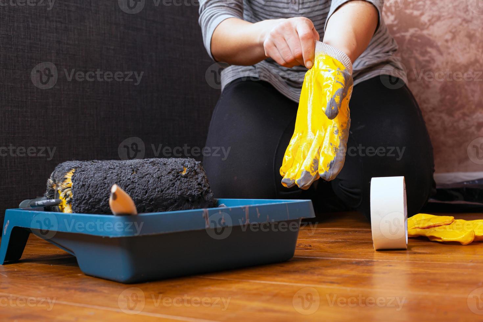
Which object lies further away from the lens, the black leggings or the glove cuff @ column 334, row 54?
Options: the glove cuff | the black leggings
the black leggings
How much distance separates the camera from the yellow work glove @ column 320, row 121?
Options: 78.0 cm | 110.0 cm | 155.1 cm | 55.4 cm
110.0 cm
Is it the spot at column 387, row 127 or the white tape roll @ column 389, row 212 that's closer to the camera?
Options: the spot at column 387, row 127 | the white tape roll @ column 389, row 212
the white tape roll @ column 389, row 212
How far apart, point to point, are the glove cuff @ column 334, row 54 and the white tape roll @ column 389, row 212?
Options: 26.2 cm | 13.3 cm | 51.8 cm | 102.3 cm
26.2 cm
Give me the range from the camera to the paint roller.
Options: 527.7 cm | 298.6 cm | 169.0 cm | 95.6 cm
95.6 cm
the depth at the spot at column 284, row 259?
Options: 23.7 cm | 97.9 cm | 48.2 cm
97.9 cm
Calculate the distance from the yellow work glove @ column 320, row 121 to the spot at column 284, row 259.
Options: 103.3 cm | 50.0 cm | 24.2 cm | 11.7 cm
24.2 cm
